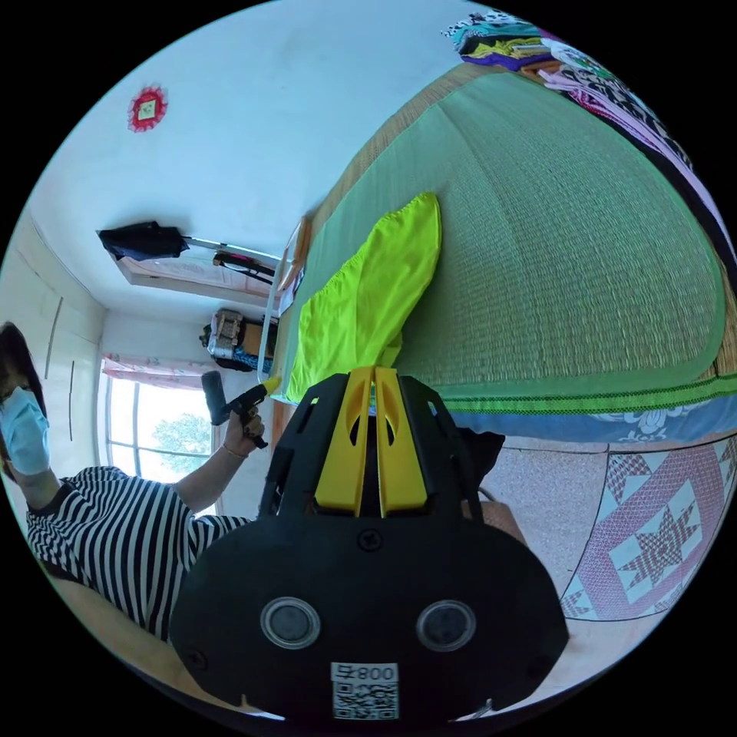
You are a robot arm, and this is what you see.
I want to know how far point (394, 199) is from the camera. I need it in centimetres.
Looks like 54.6 centimetres.
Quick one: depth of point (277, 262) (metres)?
Point (277, 262) sits about 2.042 metres away.
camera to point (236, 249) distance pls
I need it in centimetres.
178.4 centimetres, roughly.
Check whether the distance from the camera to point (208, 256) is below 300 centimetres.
Yep.
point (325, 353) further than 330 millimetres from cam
Yep.
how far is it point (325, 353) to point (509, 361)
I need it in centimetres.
About 58.2 centimetres apart.
